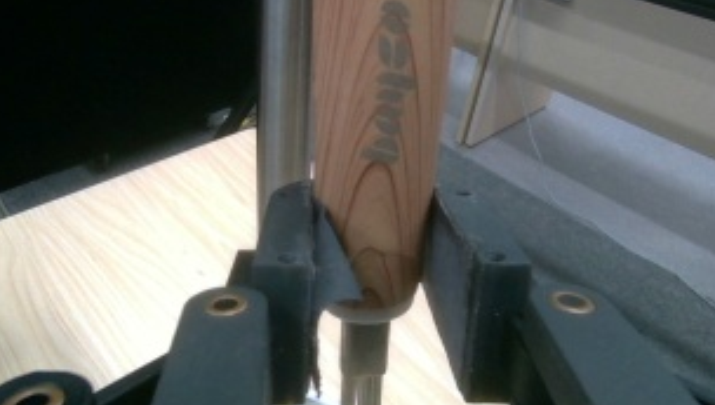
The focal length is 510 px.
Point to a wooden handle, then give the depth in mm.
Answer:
[386,107], 88 mm

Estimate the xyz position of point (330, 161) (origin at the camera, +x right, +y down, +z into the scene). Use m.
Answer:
(-0.005, -0.008, 0.094)

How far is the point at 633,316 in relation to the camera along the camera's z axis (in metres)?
1.391

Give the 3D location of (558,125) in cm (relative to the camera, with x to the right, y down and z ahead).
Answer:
(81.0, -31.1, 211.5)

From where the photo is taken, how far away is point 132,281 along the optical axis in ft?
1.504

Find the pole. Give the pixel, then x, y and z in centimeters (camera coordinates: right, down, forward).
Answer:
(285, 57), at (-2.1, -4.2, 14.7)

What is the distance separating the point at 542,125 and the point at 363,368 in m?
2.153

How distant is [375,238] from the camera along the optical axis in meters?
0.095

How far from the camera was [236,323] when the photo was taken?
0.066 metres

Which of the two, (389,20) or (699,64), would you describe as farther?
(699,64)

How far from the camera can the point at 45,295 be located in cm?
43.5

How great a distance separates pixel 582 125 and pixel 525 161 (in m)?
0.422

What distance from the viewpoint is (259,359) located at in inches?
2.37

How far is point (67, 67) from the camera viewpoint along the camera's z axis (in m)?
0.874

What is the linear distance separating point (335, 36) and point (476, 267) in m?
0.044

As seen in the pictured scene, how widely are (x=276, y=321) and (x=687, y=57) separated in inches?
60.12

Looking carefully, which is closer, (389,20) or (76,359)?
(389,20)

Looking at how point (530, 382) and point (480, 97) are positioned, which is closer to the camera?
point (530, 382)

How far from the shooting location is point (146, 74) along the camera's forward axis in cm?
97.5
